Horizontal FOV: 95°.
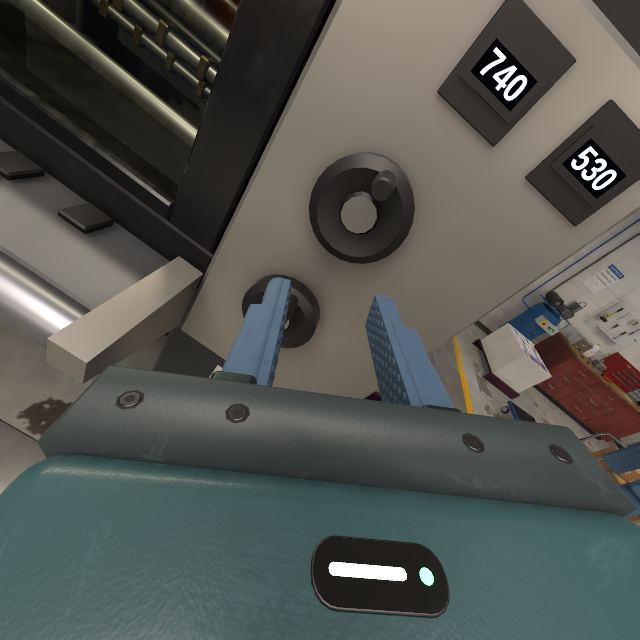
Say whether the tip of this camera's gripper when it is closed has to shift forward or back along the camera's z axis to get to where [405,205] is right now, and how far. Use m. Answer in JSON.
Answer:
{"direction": "forward", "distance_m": 0.077}

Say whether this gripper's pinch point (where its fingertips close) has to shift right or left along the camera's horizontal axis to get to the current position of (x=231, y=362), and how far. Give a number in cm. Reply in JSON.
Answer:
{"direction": "left", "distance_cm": 3.2}

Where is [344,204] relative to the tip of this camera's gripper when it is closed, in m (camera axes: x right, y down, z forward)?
(0.015, -0.087, 0.088)

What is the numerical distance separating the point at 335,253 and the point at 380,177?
0.089m

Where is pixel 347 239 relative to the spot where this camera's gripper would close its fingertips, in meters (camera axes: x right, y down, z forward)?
(0.020, -0.063, 0.107)

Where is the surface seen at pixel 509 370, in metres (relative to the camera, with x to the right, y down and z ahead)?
(2.581, 0.688, 3.943)

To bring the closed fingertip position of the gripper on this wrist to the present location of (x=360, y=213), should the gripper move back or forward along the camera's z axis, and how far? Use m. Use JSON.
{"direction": "forward", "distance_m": 0.089}

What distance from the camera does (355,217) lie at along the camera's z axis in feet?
0.800

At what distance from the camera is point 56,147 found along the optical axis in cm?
32.9

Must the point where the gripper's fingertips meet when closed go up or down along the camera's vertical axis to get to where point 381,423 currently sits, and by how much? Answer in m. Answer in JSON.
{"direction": "down", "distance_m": 0.031}

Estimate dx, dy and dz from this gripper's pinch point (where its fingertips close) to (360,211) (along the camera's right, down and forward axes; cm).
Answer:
(2.9, -8.1, 8.8)

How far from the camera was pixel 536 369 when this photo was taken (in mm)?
3839

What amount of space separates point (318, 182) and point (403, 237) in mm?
85

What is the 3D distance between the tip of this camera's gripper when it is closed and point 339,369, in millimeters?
250

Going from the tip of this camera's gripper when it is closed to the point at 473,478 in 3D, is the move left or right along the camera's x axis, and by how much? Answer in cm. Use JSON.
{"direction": "right", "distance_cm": 2.4}

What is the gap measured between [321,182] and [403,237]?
82mm

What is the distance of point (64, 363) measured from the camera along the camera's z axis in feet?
0.815

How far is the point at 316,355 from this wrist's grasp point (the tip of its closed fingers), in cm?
24.1

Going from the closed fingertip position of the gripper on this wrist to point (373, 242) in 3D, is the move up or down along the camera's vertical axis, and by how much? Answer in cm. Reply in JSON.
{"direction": "up", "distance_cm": 5.9}

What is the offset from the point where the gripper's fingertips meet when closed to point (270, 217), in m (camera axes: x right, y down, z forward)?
(-0.056, -0.097, 0.147)
